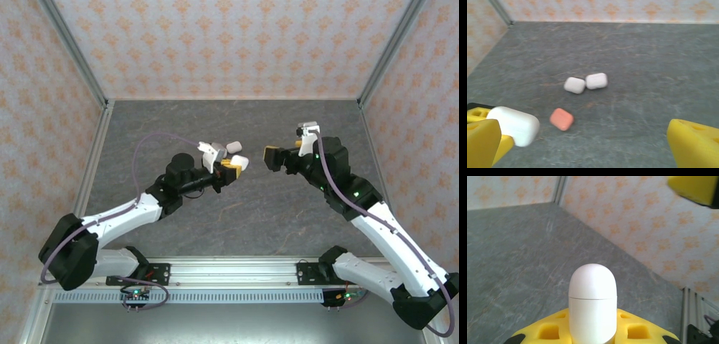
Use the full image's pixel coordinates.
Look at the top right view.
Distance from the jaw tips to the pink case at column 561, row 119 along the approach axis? 24.9cm
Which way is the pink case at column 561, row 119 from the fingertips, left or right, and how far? 5.4cm left
